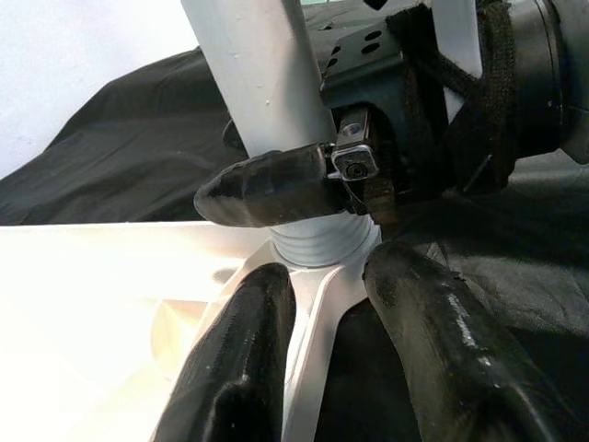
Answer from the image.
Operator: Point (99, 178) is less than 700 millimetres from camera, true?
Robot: Yes.
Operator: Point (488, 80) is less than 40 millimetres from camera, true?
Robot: No.
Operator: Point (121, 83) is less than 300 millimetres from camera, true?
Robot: No.
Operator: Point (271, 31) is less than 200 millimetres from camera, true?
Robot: Yes.
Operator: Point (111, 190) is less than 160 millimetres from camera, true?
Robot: No.
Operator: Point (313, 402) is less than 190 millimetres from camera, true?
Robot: Yes.
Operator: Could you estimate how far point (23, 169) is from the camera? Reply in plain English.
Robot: Point (23, 169) sits 467 millimetres from the camera.
